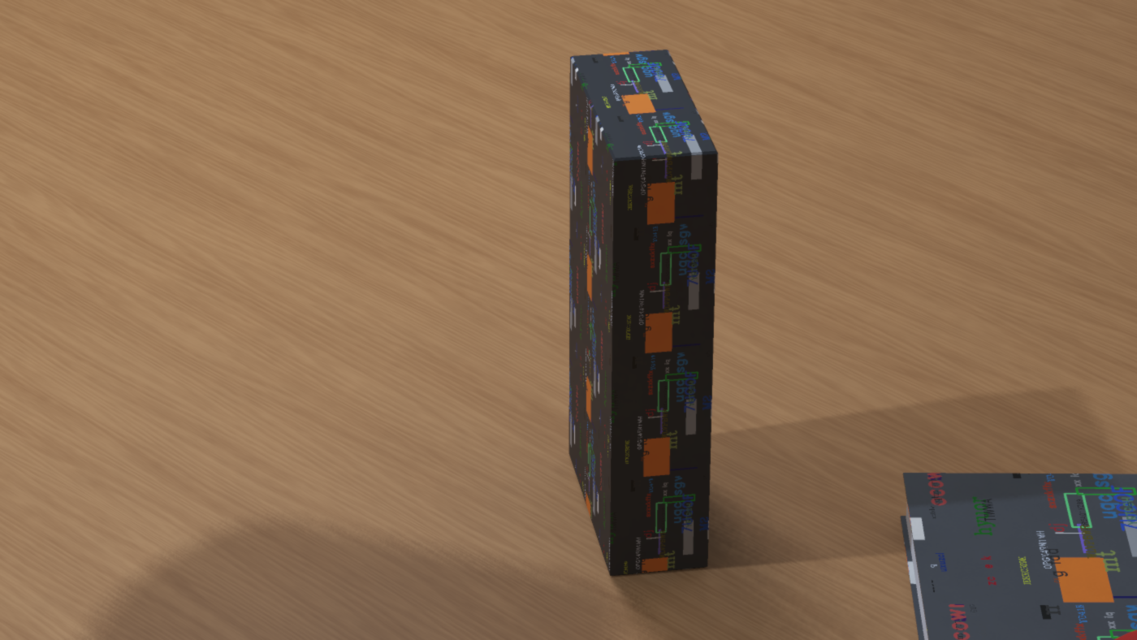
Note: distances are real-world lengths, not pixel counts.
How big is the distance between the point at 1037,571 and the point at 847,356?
0.675 ft

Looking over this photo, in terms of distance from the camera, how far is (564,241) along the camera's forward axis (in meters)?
1.506

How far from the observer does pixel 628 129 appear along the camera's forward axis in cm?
120.2

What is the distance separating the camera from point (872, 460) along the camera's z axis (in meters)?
1.338

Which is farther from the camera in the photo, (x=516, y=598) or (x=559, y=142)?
(x=559, y=142)

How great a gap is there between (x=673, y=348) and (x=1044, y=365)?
9.66 inches

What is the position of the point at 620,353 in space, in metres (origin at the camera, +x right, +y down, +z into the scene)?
(0.019, 0.012, 1.218)

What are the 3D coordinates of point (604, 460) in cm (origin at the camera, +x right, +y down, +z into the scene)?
(1.3, 5.2, 125.3)

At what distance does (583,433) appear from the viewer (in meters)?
1.299

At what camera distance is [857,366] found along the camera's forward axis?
1.406 m

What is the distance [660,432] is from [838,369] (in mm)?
185

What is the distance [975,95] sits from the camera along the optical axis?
1.644 metres

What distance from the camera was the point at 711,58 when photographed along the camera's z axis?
5.516 feet

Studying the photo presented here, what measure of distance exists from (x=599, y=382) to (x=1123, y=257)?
1.118 feet

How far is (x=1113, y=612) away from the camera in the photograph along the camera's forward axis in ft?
3.957

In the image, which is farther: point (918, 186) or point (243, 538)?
point (918, 186)

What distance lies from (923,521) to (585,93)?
0.204 metres

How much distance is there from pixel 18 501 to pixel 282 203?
0.273 meters

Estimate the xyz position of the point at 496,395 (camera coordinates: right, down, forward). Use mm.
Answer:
(-29, 31, 1383)

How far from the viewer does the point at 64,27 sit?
171.4 centimetres
